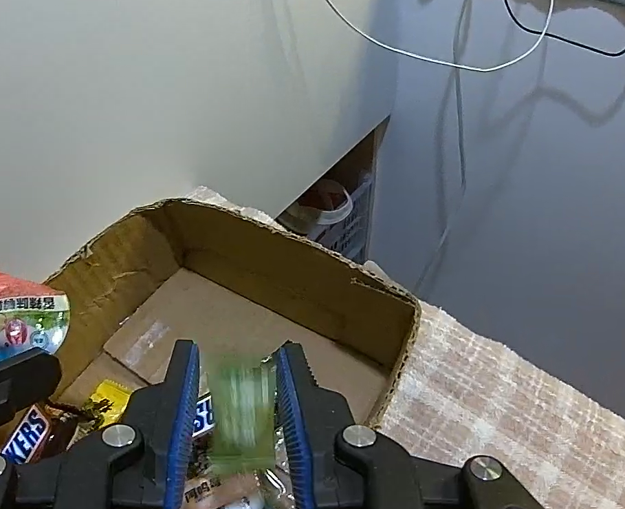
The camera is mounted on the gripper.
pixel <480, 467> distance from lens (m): 0.070
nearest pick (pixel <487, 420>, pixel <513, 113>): pixel <487, 420>
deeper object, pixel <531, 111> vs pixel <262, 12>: pixel <531, 111>
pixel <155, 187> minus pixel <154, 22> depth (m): 0.072
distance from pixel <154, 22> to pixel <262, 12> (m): 0.118
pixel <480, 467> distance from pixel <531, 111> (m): 0.563
